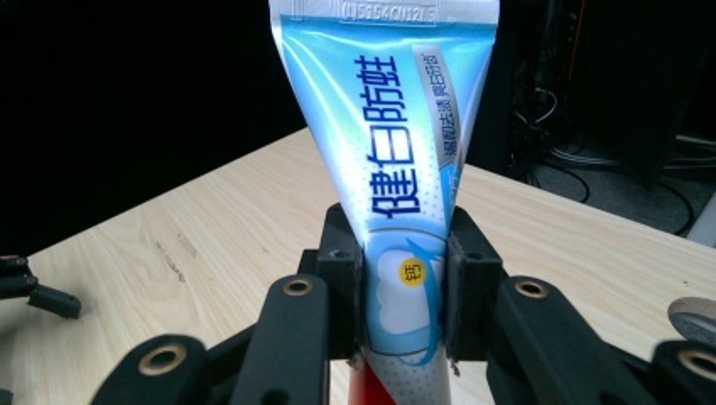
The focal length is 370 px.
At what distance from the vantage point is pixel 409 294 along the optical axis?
7.9cm

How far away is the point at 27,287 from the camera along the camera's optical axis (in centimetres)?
31.9

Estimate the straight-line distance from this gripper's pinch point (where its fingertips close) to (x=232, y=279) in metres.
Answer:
0.281

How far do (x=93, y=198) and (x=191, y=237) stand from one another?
0.488 meters

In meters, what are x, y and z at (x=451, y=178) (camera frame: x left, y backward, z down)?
(-0.022, -0.084, -0.006)

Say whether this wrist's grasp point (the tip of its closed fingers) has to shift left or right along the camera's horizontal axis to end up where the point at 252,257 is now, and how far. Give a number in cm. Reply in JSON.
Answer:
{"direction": "left", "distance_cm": 11.6}

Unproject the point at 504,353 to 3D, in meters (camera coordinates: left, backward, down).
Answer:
(-0.027, -0.068, 0.028)

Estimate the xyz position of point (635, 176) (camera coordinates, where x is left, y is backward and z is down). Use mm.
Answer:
(-968, -1267, -90)

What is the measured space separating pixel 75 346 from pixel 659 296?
476 millimetres

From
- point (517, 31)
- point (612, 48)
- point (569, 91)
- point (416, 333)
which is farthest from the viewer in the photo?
point (569, 91)

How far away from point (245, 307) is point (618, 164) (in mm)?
1565

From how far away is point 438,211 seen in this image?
0.082 meters

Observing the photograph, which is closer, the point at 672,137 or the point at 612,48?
the point at 672,137

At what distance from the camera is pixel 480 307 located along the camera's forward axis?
0.244 feet

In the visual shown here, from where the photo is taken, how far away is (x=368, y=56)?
0.088 metres

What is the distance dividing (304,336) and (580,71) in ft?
5.569

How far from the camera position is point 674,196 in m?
1.282

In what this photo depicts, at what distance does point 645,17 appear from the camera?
3.608 ft

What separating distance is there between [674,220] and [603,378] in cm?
153.1

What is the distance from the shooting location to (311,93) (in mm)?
87

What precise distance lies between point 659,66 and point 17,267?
1.496m

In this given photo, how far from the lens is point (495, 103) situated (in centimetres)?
121.7

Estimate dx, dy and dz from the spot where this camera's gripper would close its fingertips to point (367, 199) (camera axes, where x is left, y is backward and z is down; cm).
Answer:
(0.7, 3.0, -0.7)

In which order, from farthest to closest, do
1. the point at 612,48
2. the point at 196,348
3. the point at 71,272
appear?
1. the point at 612,48
2. the point at 71,272
3. the point at 196,348

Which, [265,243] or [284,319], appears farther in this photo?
[265,243]

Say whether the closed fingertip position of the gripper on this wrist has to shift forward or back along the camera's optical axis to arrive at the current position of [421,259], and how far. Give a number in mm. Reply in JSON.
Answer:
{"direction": "back", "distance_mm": 32}
